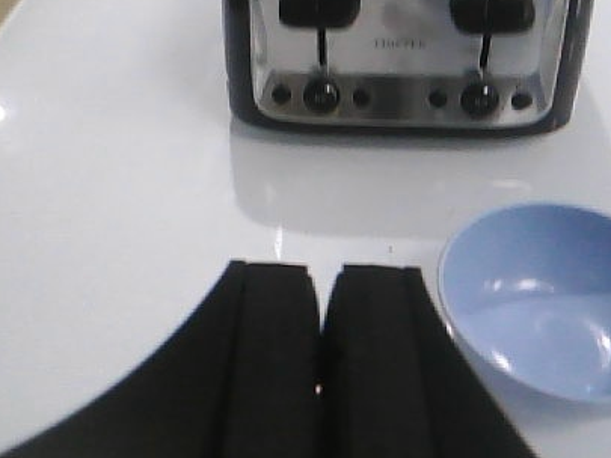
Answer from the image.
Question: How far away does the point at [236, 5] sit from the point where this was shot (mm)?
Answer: 489 mm

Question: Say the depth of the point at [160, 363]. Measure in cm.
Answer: 8.9 cm

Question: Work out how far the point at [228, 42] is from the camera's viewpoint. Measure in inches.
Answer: 20.3 in

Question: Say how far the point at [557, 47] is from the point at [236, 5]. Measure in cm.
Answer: 22.0 cm

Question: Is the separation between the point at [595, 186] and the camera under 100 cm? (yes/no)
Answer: yes

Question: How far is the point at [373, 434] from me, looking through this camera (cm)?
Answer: 8.0 cm

